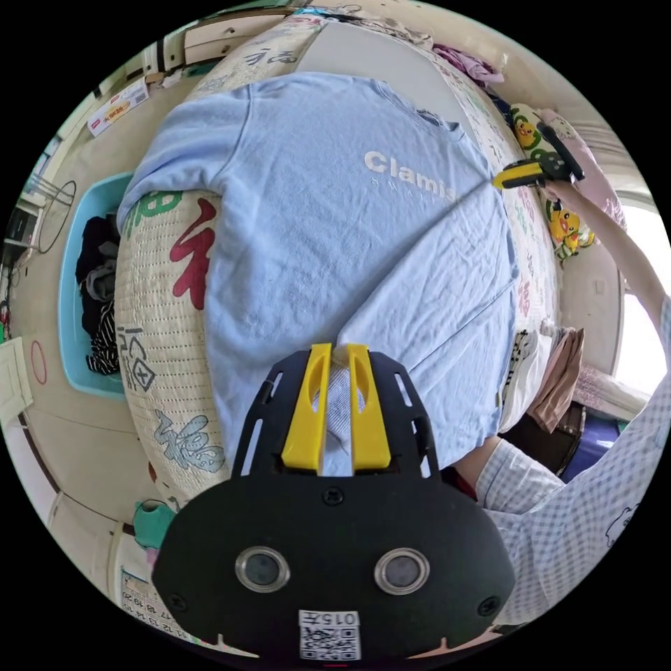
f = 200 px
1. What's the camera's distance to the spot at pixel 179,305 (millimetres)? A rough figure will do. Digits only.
177
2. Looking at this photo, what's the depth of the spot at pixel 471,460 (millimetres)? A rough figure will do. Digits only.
494
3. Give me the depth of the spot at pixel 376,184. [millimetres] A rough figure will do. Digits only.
216
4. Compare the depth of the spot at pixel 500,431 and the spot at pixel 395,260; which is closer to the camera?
spot at pixel 395,260
